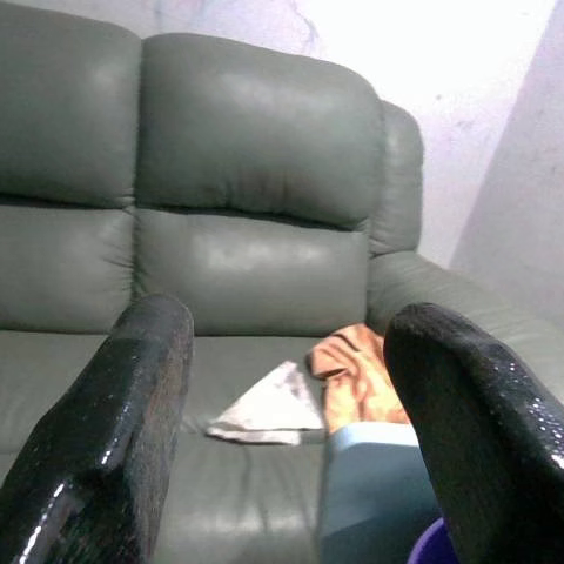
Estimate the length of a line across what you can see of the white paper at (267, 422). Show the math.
Real size ~ 10.8 cm
Edges: (246, 391), (282, 444)
Apparent size = sqrt((282 - 246)**2 + (444 - 391)**2) = 64 px
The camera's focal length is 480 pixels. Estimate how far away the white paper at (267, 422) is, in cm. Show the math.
Distance from the camera = focal length * real size / apparent size = 480 * 10.8 / 64 = 81.0 cm
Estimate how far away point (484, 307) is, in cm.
93.7
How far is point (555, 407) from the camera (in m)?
0.064
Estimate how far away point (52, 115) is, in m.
0.848
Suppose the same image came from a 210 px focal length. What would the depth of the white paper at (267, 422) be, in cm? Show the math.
Distance from the camera = focal length * real size / apparent size = 210 * 10.8 / 64 = 35.4 cm
